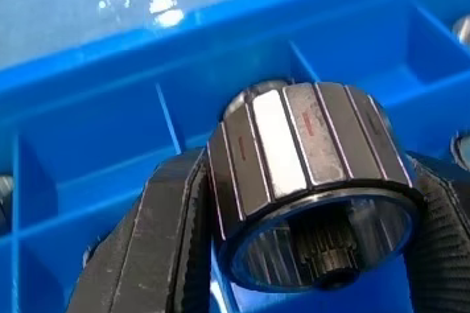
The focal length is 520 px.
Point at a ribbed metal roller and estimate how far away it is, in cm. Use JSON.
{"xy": [317, 198], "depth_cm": 7.3}
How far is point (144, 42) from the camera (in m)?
0.18
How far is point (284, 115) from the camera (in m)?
0.08
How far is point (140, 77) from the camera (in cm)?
18.6
